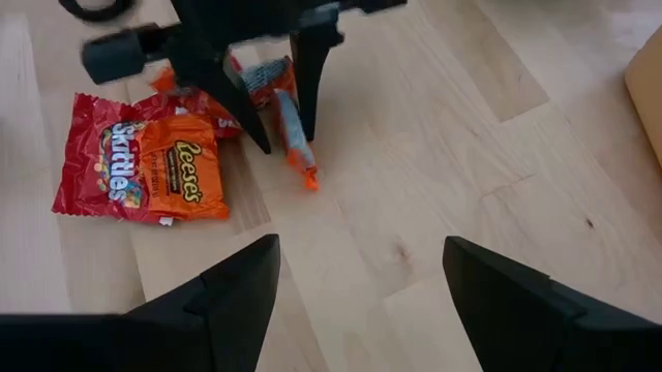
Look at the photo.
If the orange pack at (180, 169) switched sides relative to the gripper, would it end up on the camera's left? no
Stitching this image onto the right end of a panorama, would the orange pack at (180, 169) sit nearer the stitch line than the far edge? yes
